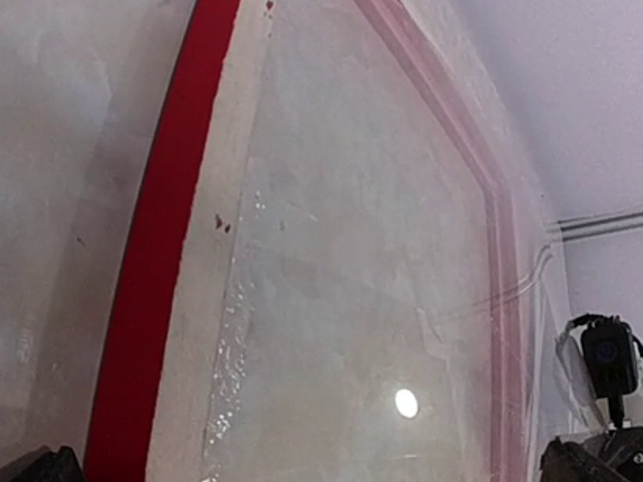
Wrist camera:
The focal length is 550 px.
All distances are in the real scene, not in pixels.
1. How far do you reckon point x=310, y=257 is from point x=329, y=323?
Approximately 2.5 centimeters.
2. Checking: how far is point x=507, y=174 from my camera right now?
Its depth is about 53.2 centimeters.
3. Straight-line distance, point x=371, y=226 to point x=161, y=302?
Just about 13.8 centimeters.
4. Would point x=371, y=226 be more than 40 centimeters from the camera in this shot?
No.
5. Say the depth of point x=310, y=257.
About 19.1 centimeters from the camera.
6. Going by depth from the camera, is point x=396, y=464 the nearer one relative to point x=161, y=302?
No.
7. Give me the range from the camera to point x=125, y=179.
12.6 centimeters or so.
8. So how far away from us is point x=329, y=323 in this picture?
I'd say 19.5 centimeters.
